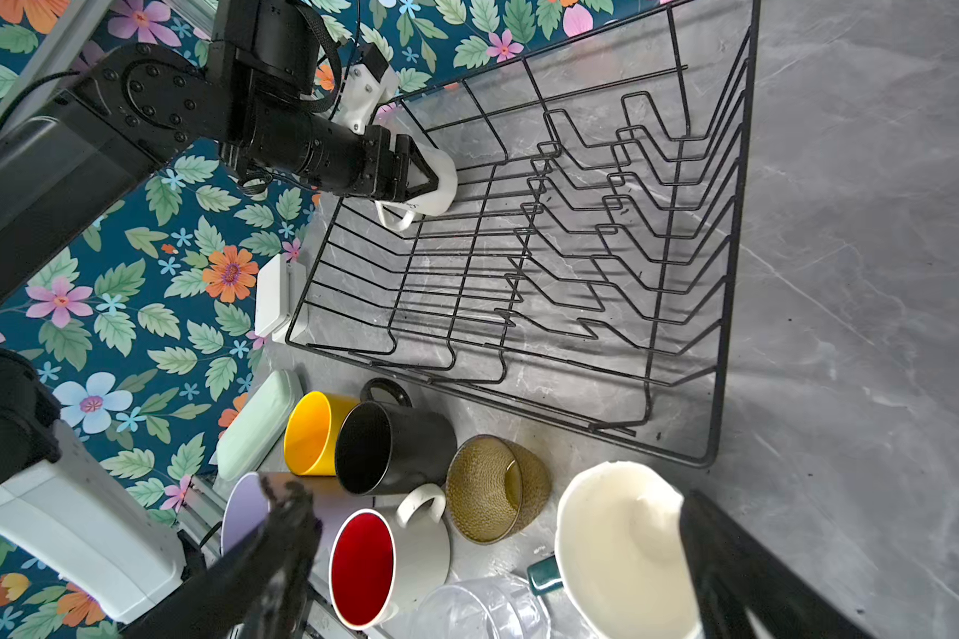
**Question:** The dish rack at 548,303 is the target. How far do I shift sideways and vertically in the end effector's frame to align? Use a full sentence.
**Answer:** To line the gripper up with the dish rack at 548,303 in its own frame, it should move 6.4 cm to the right and 9.5 cm down.

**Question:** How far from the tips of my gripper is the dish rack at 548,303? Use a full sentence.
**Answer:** From the fingertips, the distance to the dish rack comes to 31.5 cm.

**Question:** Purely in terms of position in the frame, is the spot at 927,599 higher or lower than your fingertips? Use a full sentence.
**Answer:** In the frame, the spot at 927,599 appears lower than the fingertips.

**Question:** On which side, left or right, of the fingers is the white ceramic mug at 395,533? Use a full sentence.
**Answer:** From the hand's current position, the white ceramic mug at 395,533 is to the left.

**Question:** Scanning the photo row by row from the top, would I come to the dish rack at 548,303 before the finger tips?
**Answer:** Yes.

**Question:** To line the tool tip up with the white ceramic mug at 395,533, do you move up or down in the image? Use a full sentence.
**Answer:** To aim directly at the white ceramic mug at 395,533, the end effector must shift, in its own camera frame, down.

